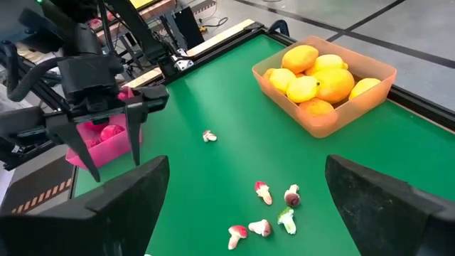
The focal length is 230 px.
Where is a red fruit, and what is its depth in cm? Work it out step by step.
Location: (112, 129)
Edges: (100, 136), (119, 126)
Size in the image = √((119 - 100)² + (136 - 126)²) = 21 px
Actual size ≈ 5.6 cm
Distance = focal length × actual size / size in the image = 230 × 5.6 / 21 = 61.3 cm
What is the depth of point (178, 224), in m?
0.423
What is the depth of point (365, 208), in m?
0.080
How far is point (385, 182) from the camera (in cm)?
7.5
